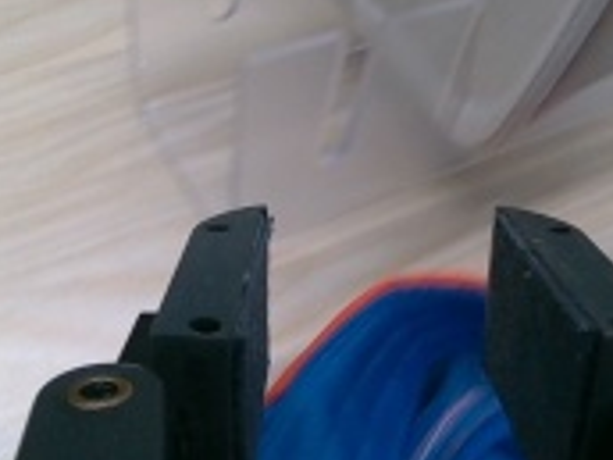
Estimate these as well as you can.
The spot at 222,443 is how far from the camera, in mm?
~81 millimetres
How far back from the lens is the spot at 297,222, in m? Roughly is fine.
~0.22 metres
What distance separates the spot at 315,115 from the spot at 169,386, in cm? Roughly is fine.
~12 centimetres
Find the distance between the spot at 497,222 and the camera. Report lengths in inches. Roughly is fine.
~4 inches
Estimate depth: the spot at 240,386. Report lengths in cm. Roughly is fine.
~8 centimetres
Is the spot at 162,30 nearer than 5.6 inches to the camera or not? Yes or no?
No
